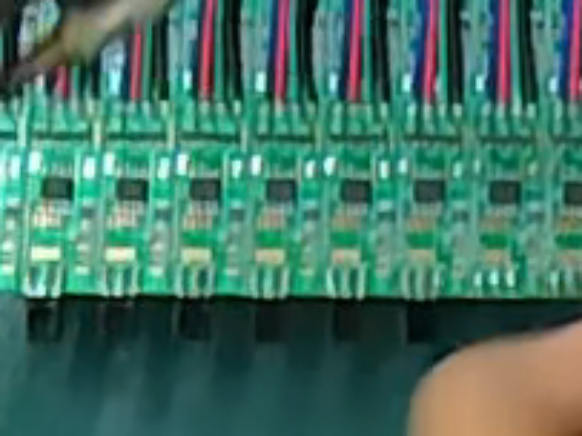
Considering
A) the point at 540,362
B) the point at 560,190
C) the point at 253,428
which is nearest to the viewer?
the point at 540,362

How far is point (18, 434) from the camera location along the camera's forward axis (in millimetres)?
297

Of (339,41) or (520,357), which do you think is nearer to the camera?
(520,357)

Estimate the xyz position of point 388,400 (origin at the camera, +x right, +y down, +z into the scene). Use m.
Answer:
(0.017, 0.032, 0.296)

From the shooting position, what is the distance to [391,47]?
0.275 m

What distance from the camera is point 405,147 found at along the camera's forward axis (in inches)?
10.62

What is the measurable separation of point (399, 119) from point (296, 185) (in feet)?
0.065

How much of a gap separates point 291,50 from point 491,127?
3.6 centimetres

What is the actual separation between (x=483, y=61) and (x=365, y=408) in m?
0.067

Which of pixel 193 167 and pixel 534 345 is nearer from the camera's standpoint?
pixel 534 345

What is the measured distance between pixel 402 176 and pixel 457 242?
14 mm

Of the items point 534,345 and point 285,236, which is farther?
point 285,236

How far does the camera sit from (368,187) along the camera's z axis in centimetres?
26.9

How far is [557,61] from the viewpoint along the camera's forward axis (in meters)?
0.271

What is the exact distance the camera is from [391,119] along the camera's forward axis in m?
0.271

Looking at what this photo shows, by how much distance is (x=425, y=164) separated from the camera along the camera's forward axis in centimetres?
26.9

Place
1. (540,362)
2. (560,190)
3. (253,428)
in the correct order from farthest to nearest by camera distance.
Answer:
1. (253,428)
2. (560,190)
3. (540,362)

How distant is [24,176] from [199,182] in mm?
28

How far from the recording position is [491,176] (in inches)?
10.52

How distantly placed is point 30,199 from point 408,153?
2.41 inches

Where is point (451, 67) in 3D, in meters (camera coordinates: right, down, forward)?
(0.026, -0.025, 0.273)

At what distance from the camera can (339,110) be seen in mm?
273

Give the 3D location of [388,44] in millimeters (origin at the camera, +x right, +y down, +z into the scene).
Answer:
(16, -29, 275)
